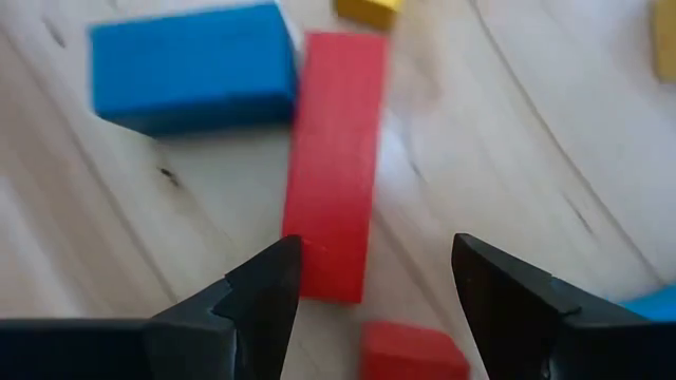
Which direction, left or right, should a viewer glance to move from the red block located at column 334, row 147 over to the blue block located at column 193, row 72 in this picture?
left
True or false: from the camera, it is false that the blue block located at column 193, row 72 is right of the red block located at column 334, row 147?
true
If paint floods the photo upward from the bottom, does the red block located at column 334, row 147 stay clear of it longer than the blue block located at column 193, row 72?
no
